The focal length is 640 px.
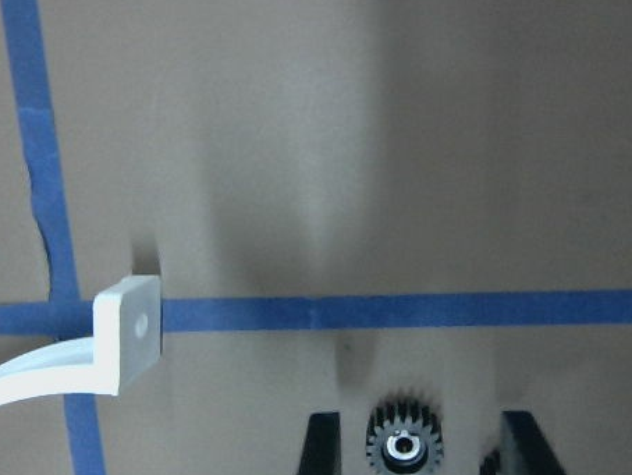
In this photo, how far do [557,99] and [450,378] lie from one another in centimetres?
8.4

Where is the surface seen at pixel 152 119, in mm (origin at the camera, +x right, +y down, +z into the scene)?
(-44, -32, 179)

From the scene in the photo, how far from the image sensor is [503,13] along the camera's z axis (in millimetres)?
160

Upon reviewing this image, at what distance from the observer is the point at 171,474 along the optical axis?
207 mm

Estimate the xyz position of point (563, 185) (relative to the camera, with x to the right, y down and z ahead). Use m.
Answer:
(0.067, -0.014, 0.169)

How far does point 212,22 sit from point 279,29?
18 mm

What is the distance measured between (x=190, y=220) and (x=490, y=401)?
0.102 metres

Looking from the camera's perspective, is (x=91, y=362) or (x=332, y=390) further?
(x=332, y=390)

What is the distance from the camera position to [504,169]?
170mm

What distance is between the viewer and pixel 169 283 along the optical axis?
0.626 feet

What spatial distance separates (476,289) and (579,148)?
0.156 ft

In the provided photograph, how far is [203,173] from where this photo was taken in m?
0.181

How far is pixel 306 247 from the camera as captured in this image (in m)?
0.183

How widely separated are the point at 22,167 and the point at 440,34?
12.1 centimetres

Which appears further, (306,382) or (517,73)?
(306,382)

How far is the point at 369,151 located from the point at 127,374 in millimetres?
86

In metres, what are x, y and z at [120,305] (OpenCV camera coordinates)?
(-0.049, 0.017, 0.168)

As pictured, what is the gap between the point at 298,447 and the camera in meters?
0.199

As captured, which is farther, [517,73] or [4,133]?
[4,133]

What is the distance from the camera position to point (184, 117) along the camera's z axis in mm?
178

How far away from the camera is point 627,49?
0.158 m
